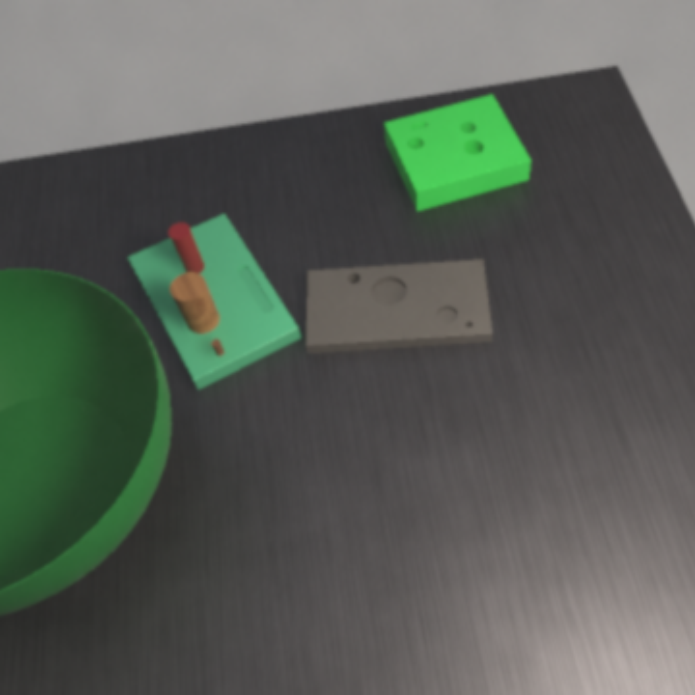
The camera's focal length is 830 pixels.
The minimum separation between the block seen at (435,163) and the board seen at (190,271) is 6 inches.
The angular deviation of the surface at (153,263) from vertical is 90°.
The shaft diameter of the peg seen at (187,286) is 1 inch.
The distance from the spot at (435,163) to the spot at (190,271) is 9 inches.
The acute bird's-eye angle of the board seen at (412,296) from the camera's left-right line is 1°.
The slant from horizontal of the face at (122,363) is 53°.
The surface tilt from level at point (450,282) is 0°.
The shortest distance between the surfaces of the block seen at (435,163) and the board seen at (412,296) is 3 inches.
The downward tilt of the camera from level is 57°.
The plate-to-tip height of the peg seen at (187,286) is 2 inches.
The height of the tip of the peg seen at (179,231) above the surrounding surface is 2 inches.
